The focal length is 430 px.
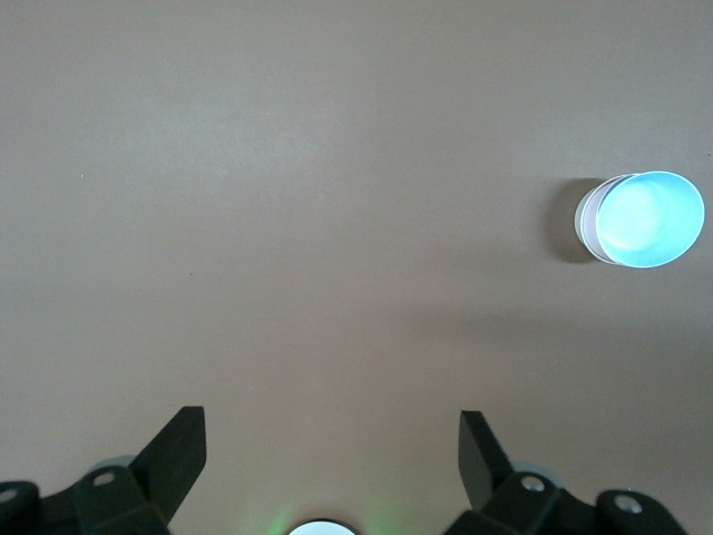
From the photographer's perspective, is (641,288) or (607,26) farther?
(641,288)

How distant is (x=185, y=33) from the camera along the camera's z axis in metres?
0.585

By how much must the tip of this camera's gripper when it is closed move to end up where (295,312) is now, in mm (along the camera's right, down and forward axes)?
(-85, -2, 480)

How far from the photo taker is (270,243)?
62.8cm

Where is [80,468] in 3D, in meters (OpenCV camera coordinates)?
(-0.457, 0.322, 0.701)

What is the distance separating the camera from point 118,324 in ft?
2.157

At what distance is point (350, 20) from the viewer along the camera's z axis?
1.886 feet

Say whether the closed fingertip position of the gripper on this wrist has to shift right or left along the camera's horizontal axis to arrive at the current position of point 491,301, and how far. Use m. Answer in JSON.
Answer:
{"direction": "right", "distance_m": 0.203}

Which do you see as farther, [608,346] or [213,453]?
[213,453]

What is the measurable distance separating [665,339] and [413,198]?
0.425 m

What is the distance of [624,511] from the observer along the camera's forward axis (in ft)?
0.313

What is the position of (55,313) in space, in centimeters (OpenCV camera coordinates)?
(-46.9, 6.4, 65.9)

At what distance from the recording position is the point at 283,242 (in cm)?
62.7

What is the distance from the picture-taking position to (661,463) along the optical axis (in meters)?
0.658

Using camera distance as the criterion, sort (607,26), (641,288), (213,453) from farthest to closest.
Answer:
1. (213,453)
2. (641,288)
3. (607,26)

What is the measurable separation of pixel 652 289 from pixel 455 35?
0.454 metres

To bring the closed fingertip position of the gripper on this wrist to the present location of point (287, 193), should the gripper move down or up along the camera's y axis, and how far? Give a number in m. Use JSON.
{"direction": "up", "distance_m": 0.175}

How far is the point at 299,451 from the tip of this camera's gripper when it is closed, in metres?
0.569

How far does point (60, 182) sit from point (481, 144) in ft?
1.994

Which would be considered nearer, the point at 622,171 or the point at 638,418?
the point at 622,171

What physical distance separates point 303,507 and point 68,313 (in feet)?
1.573

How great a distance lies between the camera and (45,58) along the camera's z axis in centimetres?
59.7

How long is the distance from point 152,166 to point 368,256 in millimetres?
336

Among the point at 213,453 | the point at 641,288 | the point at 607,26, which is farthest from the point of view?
the point at 213,453

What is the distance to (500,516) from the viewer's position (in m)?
0.095

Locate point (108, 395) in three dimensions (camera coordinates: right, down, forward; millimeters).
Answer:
(-398, 194, 677)

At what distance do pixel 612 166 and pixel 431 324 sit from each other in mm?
334
